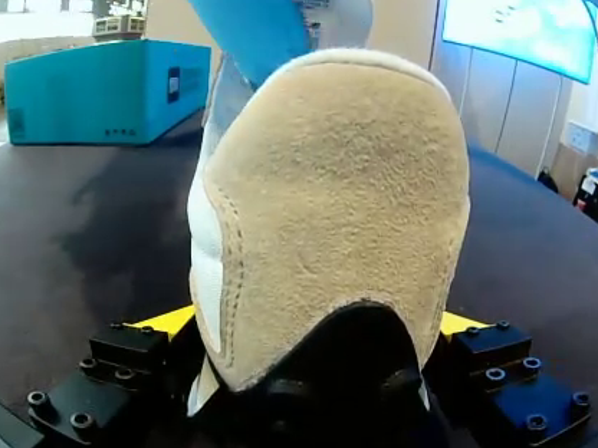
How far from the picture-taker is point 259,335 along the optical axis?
0.068m

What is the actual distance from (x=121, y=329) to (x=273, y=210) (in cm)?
6.0

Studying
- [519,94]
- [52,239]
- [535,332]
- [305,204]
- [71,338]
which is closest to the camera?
[305,204]

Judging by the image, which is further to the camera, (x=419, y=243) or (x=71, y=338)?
(x=71, y=338)

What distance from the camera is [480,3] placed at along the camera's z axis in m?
1.274

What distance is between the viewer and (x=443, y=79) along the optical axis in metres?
1.844

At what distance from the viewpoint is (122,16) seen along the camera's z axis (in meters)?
2.911

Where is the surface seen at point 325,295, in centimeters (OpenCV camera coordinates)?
(0.6, 1.6, 6.5)

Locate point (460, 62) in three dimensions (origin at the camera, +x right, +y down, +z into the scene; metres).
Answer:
(1.171, -1.148, 1.744)

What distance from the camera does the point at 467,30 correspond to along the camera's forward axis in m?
1.413

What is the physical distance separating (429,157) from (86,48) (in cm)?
43.0

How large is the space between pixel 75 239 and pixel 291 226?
0.197 m

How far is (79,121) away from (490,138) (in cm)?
265.6

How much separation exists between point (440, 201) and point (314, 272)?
3.3 centimetres

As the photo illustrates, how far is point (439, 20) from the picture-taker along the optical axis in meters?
1.615

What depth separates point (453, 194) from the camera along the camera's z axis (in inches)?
2.56

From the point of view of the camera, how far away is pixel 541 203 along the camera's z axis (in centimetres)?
33.1

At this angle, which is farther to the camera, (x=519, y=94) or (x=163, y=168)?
(x=519, y=94)

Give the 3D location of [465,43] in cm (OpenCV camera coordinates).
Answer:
(105.4, -112.3, 146.6)

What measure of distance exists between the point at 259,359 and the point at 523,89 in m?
2.790

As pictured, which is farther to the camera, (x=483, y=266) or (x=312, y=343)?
(x=483, y=266)

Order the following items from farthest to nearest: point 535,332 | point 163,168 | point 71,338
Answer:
point 163,168, point 535,332, point 71,338

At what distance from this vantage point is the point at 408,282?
2.64 inches
